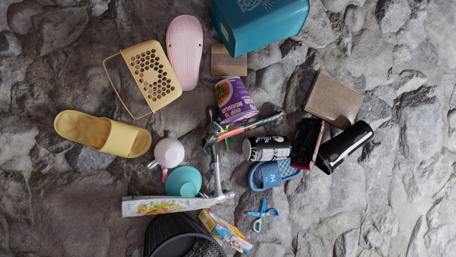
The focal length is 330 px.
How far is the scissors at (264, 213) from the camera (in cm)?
113.2
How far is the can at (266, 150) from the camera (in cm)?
106.8
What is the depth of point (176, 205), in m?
0.927
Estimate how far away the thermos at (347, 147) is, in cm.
113.3
